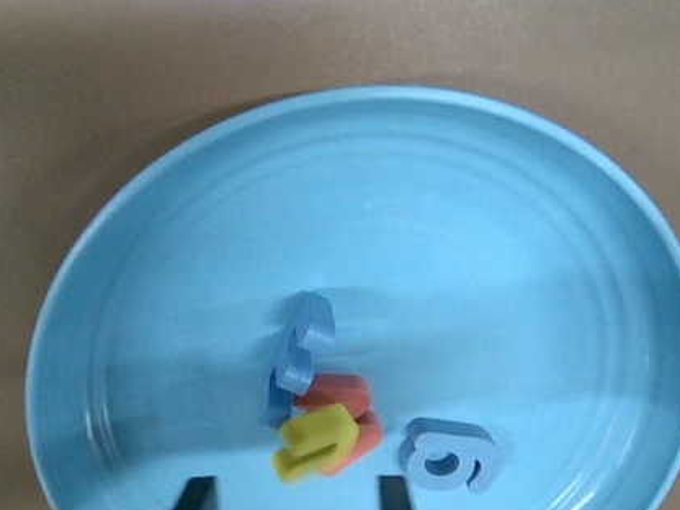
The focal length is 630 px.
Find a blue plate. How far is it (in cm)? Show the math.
Pixel: (507, 285)
Opposite edges: (41, 481), (678, 248)
Apparent size = √((678 - 41)² + (481 - 248)²) = 678 px
Physical size ≈ 19.1 cm
Depth = focal length · physical size / apparent size = 630 · 19.1 / 678 = 17.7 cm
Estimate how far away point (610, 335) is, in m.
0.20
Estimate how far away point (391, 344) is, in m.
0.20
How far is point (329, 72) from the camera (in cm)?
17.0
